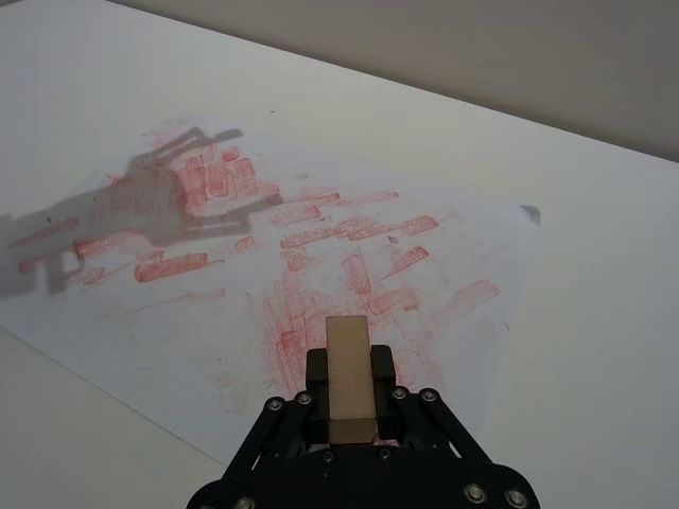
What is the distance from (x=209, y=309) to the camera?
22.9 cm

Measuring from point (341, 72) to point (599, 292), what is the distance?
0.267 meters

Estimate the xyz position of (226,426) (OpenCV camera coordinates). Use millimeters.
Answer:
(-53, 79, 190)

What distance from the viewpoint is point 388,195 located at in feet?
0.884

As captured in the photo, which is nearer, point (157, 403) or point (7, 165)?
point (157, 403)

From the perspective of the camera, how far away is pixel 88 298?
23.9 cm

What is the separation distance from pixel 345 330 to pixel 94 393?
135mm

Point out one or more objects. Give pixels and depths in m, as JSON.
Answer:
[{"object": "stamp", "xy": [347, 365], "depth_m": 0.157}]

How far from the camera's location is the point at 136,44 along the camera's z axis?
1.306 ft

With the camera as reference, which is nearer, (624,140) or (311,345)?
(311,345)

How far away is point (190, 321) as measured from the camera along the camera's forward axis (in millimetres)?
226

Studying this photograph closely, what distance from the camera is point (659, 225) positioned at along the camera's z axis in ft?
0.833

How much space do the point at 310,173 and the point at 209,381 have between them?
0.148 meters

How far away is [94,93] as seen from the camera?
35.1 cm

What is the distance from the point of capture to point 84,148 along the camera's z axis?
1.019 feet

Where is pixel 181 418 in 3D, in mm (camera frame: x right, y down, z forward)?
(-75, 77, 196)

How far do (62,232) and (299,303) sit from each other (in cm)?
16.9

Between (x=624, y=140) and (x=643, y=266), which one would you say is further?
(x=624, y=140)
